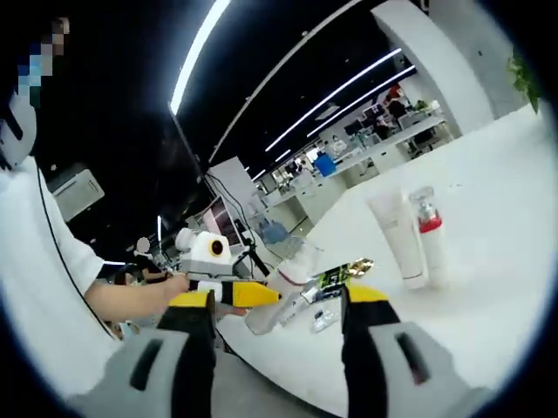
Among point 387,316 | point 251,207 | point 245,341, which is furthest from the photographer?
point 251,207

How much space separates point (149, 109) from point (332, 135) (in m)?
5.313

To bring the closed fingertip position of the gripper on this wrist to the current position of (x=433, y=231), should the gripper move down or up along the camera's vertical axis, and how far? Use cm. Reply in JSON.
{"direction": "up", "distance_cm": 2.5}

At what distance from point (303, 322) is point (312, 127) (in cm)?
618.8

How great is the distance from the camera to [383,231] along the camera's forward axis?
23.8 centimetres

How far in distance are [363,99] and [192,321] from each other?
632.3 centimetres

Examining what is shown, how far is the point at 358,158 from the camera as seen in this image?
2.534 meters

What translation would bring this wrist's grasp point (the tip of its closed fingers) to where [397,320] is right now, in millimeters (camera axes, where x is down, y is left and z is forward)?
(-3, -44, -69)

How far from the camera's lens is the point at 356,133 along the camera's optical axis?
4761mm

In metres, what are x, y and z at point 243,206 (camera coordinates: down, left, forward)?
(-0.036, 0.867, 4.692)

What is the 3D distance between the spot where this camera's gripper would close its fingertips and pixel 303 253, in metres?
0.042

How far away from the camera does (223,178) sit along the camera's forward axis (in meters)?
4.772

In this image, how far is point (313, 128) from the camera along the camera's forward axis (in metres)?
5.667

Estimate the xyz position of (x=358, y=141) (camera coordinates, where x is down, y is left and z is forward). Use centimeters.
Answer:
(-196.6, -239.8, 475.6)

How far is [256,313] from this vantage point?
165 millimetres

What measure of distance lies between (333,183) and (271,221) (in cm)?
171.9

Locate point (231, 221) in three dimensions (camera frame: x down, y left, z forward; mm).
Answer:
(54, 184, 720)

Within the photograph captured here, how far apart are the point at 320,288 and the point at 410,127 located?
324.8 cm

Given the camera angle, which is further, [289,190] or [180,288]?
[289,190]

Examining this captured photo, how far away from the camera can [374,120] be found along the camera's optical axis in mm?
3940

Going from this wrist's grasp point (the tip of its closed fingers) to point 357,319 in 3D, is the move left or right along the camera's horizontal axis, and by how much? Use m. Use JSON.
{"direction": "right", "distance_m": 0.027}

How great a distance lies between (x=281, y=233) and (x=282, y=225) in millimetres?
173

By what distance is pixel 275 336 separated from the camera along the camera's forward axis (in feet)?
1.105

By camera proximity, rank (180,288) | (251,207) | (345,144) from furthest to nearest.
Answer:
(345,144) > (251,207) > (180,288)

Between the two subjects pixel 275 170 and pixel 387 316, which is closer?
pixel 387 316

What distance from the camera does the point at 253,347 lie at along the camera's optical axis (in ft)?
1.079
